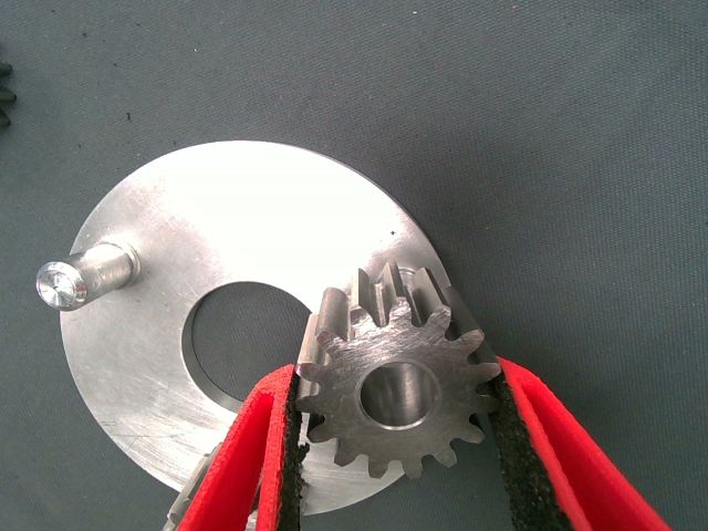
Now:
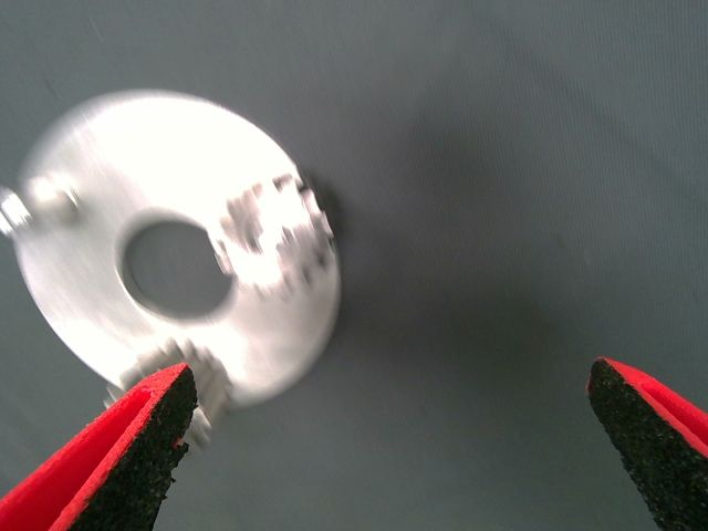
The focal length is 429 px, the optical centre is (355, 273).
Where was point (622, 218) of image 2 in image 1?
out of view
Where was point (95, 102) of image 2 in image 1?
[171, 143]
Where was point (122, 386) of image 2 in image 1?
[177, 495]
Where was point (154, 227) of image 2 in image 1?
[230, 296]
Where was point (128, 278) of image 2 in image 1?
[191, 357]
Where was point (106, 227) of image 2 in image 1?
[171, 294]
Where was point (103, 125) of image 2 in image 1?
[179, 171]
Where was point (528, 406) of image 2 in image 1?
out of view
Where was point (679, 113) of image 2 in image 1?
out of view
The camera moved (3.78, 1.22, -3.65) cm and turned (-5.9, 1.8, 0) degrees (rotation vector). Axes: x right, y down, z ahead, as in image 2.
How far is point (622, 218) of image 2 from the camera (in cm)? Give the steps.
In image 1: out of view, so can't triangulate
Depth ≈ 16.6 cm
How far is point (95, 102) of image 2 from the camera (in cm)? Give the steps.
In image 1: (171, 143)
Lens distortion: small
Without the rotation = (171, 143) rotated by (5.9, -1.8, 0) degrees = (147, 91)
Disparity in x = 147 − 95 = 52 px
Pixels from centre = 147 − 355 = -208 px
Depth = (focal length × move right − pixels from centre × move ahead) / disparity = (429 × 3.78 − (-208) × (-3.65)) / 52 = (1621.62 − 759.2) / 52 = 862.42 / 52 = 16.6 cm
